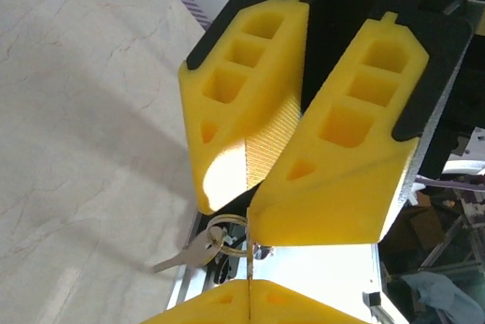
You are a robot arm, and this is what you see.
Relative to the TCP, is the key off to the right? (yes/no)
No.
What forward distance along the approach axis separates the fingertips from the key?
24.3 cm.
